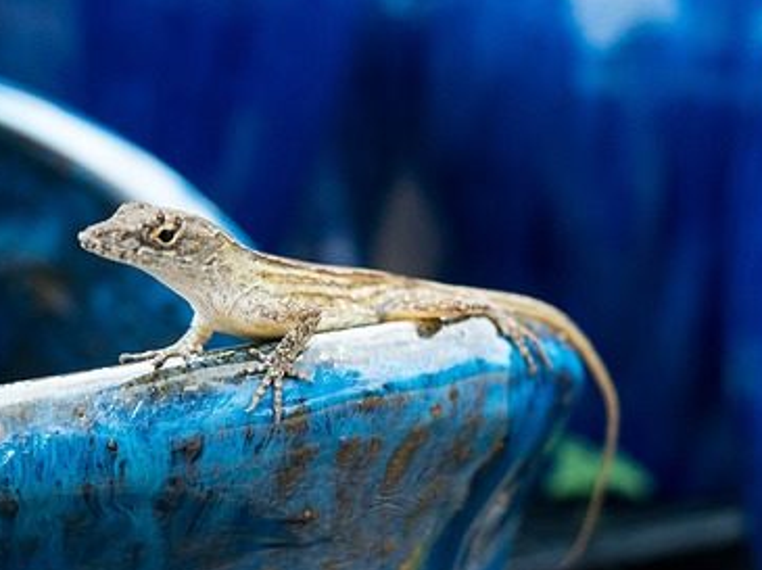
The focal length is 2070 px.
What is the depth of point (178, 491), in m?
0.20
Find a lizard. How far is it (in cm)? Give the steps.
Position in the image: (320, 307)
Edges: (78, 236), (616, 399)
Span in pixels = sqrt((616 - 78)^2 + (399 - 236)^2) = 562 px
Real span ≈ 7.0 cm
Distance = focal length * real span / span in pixels = 2070 * 7.0 / 562 = 25.8 cm
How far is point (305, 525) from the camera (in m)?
0.21
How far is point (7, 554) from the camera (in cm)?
19.4
